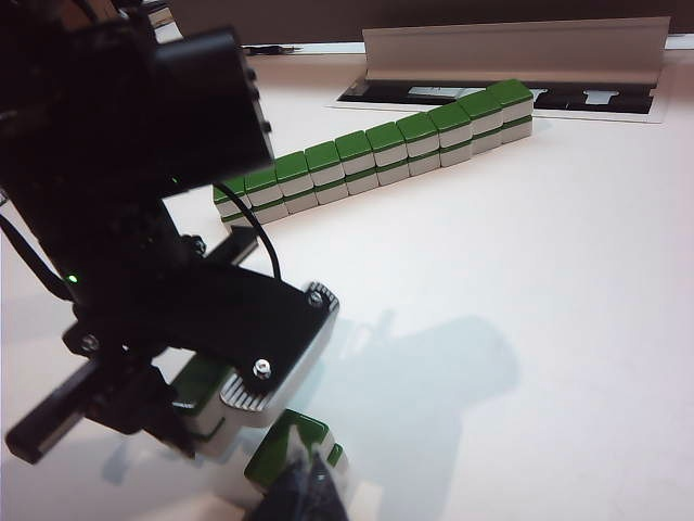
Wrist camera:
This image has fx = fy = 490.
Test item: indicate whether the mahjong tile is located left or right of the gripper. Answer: left
